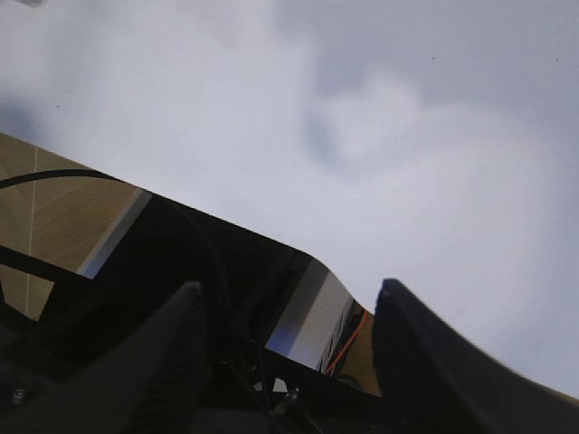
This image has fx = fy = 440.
Identify the one closer to the camera: point (80, 250) or point (175, 170).

point (175, 170)

Estimate the true distance between point (134, 400) and point (125, 225). I need it in millimetres. Just the number.

565

How far does the camera sit from point (474, 367)? I need it in millimetres. Just the number.

77

